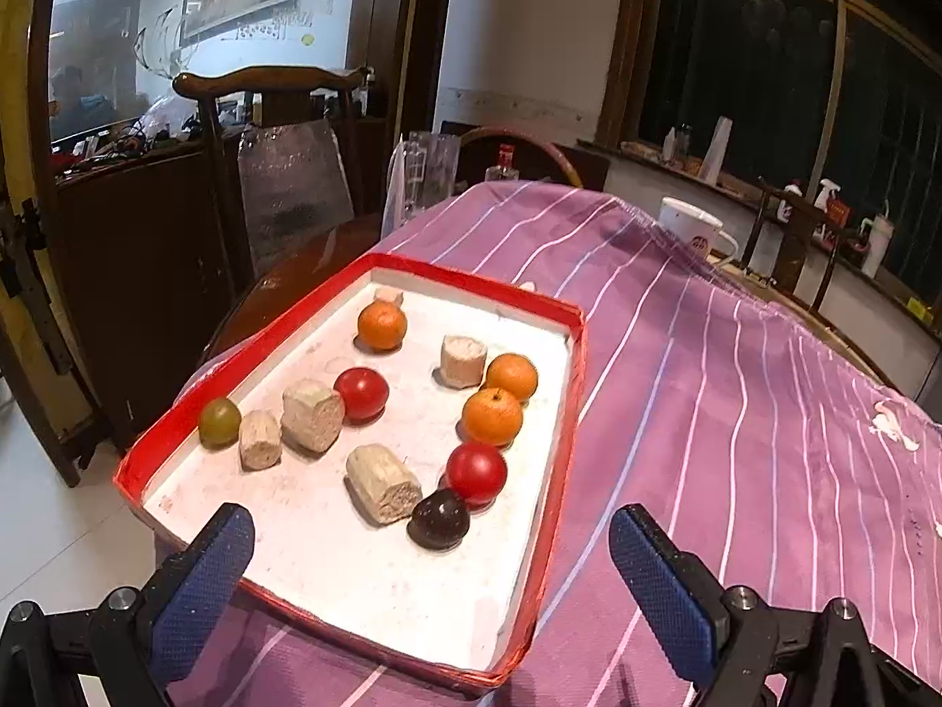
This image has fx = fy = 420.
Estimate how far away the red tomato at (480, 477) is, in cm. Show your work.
Real span ≈ 3.1 cm
Endpoints: (454, 450), (497, 495)
Span in pixels = sqrt((497 - 454)^2 + (495 - 450)^2) = 62 px
Depth = focal length * real span / span in pixels = 420 * 3.1 / 62 = 21.0 cm
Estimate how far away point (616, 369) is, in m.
0.323
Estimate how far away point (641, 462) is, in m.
0.247
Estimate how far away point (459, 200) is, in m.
0.479
